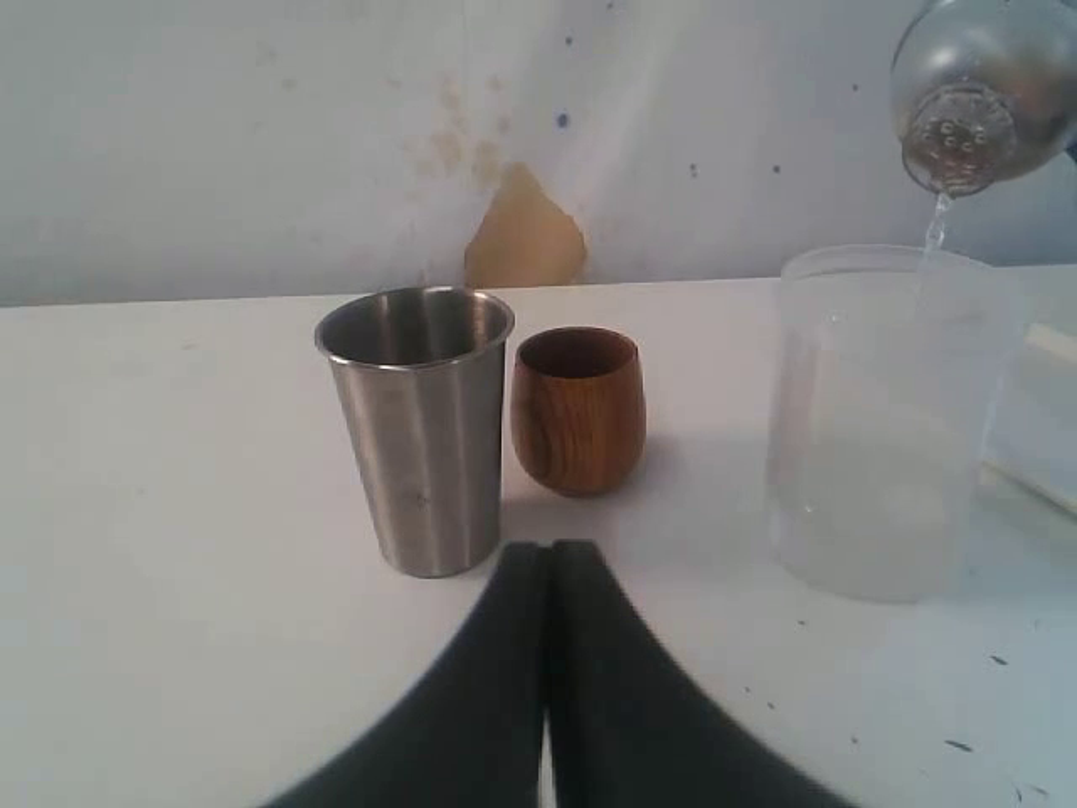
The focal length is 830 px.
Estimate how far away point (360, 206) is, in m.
0.72
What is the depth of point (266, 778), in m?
0.31
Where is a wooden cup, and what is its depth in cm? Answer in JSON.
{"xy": [584, 425], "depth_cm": 43.4}
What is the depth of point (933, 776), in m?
0.30
